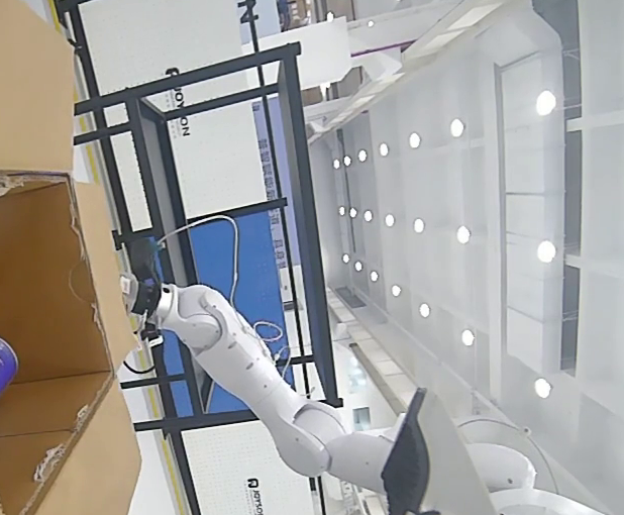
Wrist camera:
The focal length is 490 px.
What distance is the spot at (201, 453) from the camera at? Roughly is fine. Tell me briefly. Somewhere near 11 feet.
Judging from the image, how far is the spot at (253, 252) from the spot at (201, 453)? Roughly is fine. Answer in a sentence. It's about 5 feet.
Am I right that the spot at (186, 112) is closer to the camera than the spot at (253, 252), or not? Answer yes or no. yes
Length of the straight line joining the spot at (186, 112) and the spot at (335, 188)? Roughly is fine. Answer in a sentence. They're about 18 feet apart.
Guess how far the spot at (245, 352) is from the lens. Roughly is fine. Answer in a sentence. It's roughly 3 feet from the lens.
